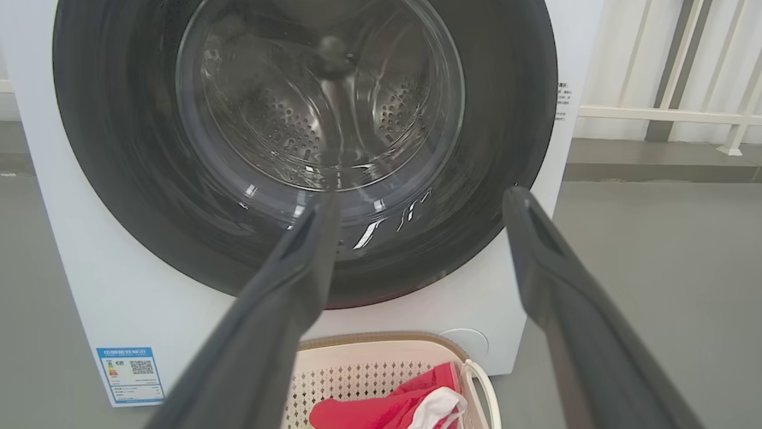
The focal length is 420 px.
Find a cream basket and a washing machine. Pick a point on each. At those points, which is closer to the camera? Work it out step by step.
Cream basket: pixel (350, 366), depth ~ 59.0 cm
Washing machine: pixel (297, 4), depth ~ 43.6 cm
Compare the depths: 43.6 < 59.0
Closer: washing machine
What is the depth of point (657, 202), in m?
1.457
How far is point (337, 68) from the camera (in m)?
0.491
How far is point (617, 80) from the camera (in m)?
1.549
